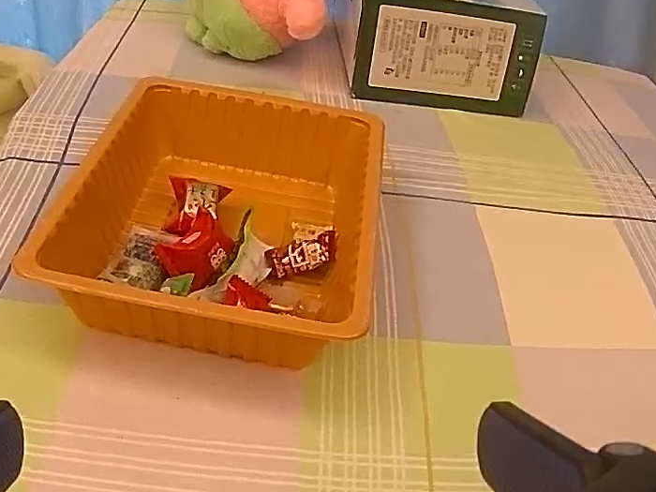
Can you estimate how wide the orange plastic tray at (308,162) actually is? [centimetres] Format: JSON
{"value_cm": 21.6}

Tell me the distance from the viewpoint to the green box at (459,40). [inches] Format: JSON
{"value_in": 28.1}

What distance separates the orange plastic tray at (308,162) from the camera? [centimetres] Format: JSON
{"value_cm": 61.4}

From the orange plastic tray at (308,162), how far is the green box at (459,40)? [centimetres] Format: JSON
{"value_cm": 24.9}

